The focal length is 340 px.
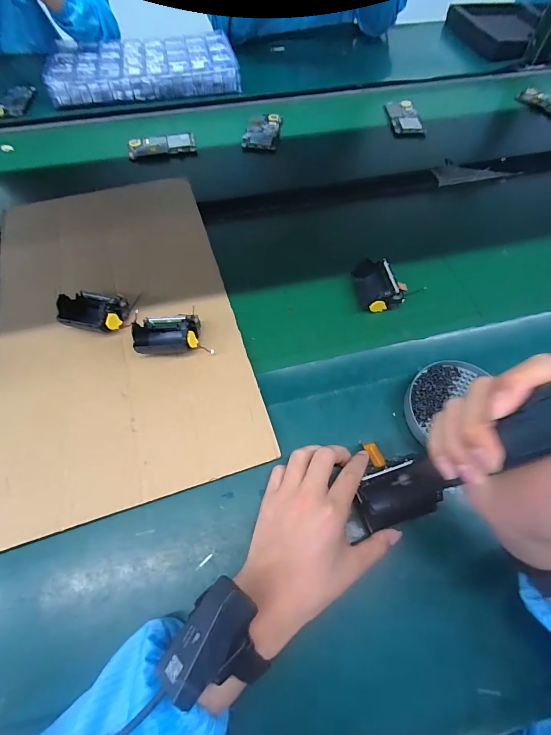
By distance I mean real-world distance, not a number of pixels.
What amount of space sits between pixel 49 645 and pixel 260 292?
0.436 m

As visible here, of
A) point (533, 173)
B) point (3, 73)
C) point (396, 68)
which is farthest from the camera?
point (396, 68)

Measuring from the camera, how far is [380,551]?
30.7 centimetres

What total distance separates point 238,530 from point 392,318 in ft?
1.096

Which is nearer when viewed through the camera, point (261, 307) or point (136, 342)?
point (136, 342)

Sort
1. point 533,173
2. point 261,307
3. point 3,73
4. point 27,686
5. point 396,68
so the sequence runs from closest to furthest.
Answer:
point 27,686 < point 261,307 < point 533,173 < point 3,73 < point 396,68

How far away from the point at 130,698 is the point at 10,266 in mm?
514

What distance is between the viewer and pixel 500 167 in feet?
2.108

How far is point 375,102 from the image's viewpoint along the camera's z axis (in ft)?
2.412

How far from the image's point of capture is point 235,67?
0.717 meters

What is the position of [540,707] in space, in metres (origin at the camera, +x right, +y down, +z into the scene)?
(0.217, 0.278, 0.282)

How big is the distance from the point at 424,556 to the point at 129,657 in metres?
0.264

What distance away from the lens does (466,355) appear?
1.459 feet

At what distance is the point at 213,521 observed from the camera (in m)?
0.343

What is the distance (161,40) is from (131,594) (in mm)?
1080

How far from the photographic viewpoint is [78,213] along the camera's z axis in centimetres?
54.3

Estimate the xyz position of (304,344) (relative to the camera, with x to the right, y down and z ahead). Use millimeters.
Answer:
(38, -31, 458)

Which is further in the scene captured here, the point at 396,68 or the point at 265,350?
the point at 396,68

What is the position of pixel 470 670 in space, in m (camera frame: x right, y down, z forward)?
(0.164, 0.255, 0.291)

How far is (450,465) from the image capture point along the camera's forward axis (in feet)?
0.741

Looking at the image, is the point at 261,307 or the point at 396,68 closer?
the point at 261,307

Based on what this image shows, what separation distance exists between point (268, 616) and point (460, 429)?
200mm

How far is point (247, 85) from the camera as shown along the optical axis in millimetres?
940
